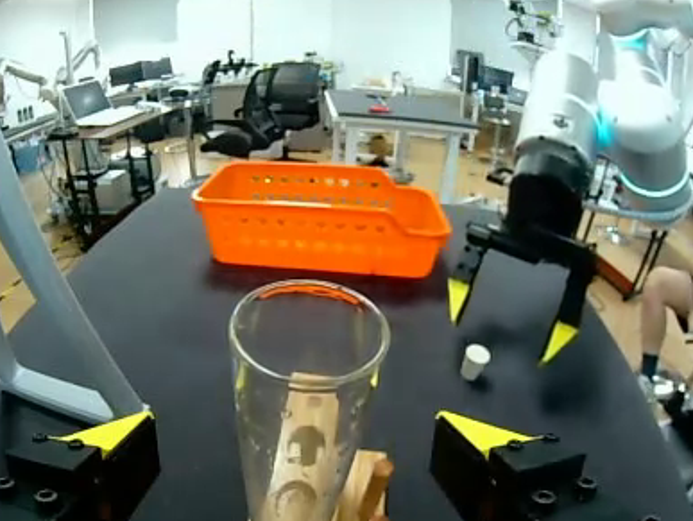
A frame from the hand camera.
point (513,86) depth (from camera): 4.68 m.
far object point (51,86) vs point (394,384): Point (51,86).
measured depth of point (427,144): 4.67 m.
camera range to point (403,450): 0.25 m.
